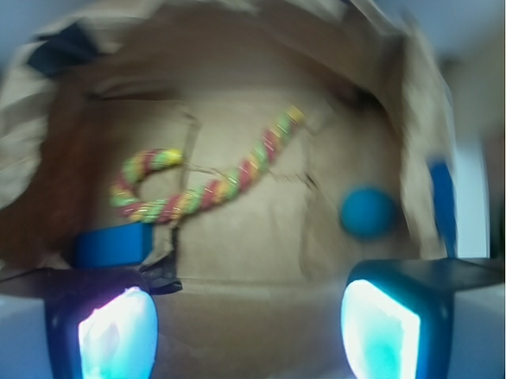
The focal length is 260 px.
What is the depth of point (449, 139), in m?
0.117
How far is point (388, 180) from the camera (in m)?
0.208
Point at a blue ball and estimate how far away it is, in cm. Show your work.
Pixel: (369, 211)
Edge pixels: (341, 213), (396, 213)
Apparent size = 396 - 341 = 55 px
True size ~ 3.9 cm
Distance from the camera = focal length * true size / apparent size = 260 * 3.9 / 55 = 18.4 cm
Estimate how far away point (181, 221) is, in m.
0.216
